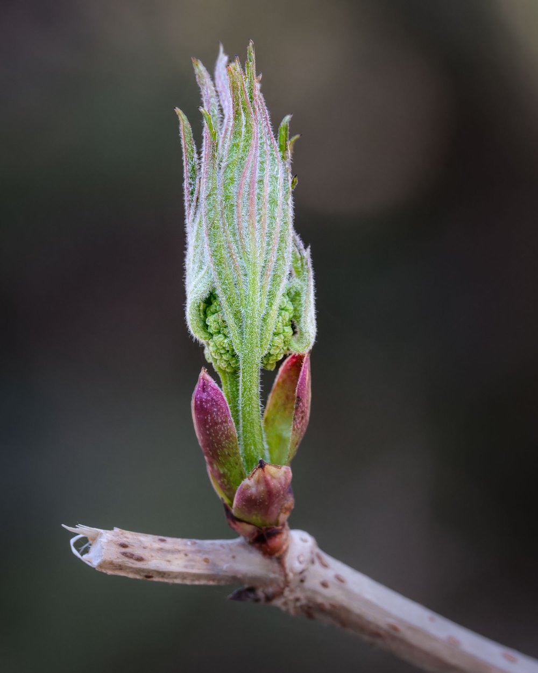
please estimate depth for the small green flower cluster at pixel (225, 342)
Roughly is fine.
7 centimetres

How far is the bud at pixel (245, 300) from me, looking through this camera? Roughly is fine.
7 centimetres

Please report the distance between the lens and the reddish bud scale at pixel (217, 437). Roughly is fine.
7 centimetres

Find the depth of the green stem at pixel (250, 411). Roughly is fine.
7 centimetres

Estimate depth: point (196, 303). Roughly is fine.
7 centimetres

